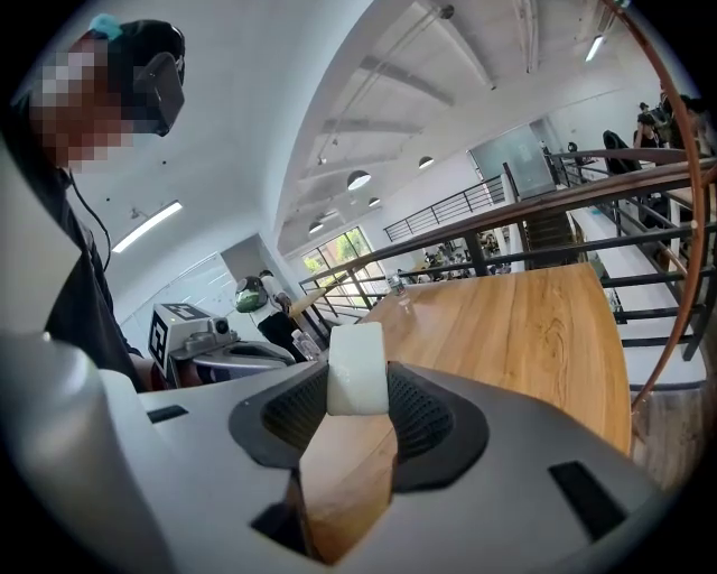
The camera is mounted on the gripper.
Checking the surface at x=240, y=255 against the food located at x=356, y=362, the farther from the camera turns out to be the surface at x=240, y=255.
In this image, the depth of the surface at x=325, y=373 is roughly 10 cm.
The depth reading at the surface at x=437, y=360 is 43 cm.
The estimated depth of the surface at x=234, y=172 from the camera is 214 cm.
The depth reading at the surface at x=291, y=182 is 168 cm.
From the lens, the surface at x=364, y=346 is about 11 cm away.
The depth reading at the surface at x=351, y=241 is 649 cm.
